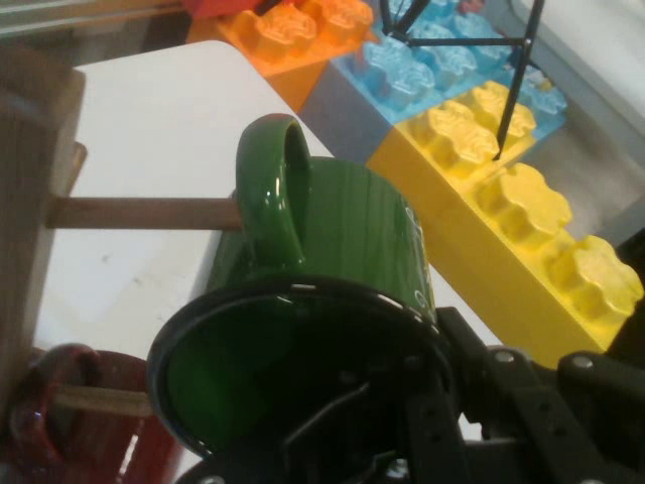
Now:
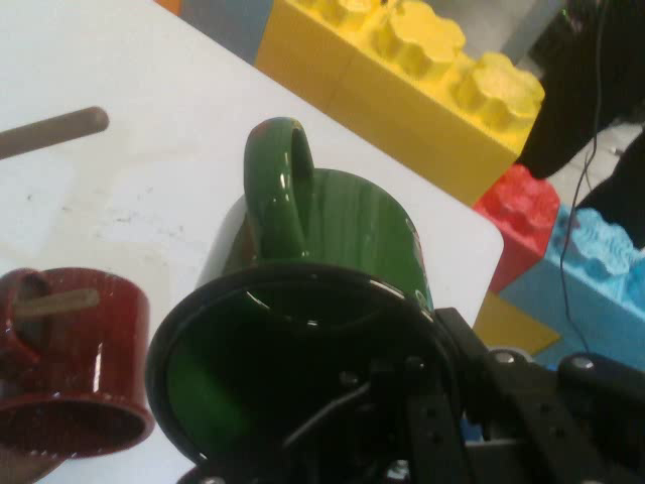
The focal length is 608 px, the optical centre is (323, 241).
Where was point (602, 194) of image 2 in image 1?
out of view
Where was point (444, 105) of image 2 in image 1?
[535, 275]
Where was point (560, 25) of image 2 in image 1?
out of view
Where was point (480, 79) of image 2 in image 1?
[580, 260]
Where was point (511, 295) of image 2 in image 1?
out of view
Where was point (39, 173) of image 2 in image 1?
[123, 236]
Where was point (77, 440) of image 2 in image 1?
out of view
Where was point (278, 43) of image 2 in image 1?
[381, 170]
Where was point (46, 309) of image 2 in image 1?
[90, 403]
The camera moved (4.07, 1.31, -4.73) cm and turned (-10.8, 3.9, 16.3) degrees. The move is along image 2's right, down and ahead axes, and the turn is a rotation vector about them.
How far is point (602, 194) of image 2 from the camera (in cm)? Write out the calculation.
Match in image 1: out of view, so can't triangulate
Depth ≈ 115.1 cm
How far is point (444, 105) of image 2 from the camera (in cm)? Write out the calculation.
Match in image 1: (535, 275)
Lens distortion: small
Corrected for the turn = (535, 275) rotated by (10.8, -3.9, -16.3) degrees = (478, 107)
Shift in x = 478 − 444 = 34 px
Pixels from centre = 478 − 323 = 155 px
Depth = (focal length × move right − pixels from centre × move ahead) ÷ shift = (608 × 4.07 − 155 × (-4.73)) ÷ 34 = (2474.56 − (-733.15)) ÷ 34 = 3207.71 ÷ 34 = 94.3 cm
